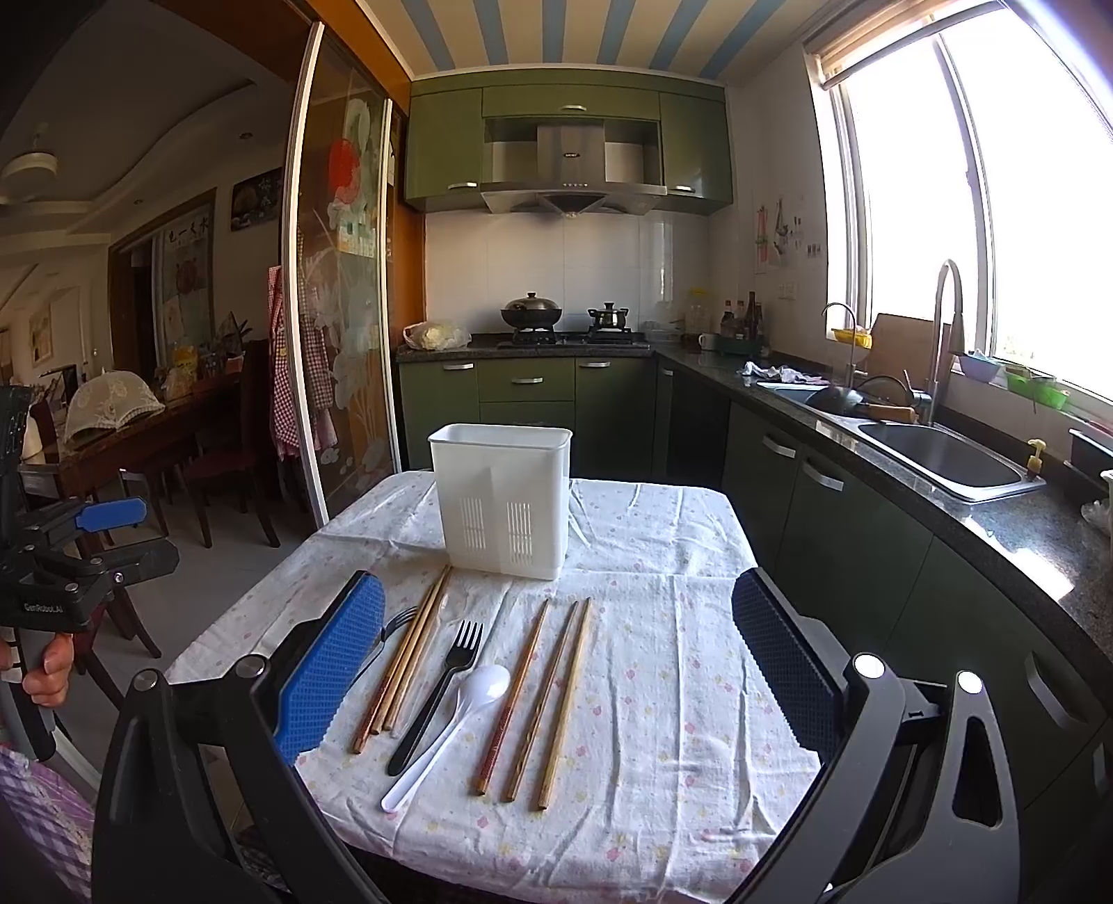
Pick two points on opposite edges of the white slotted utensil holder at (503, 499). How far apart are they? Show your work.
Real size ≈ 16.8 cm
Opposite edges: (499, 424), (506, 574)
Apparent size = √((506 − 499)² + (574 − 424)²) = 150 px
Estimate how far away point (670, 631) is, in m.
0.380
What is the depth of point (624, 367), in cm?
201.7
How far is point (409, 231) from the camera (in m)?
2.074
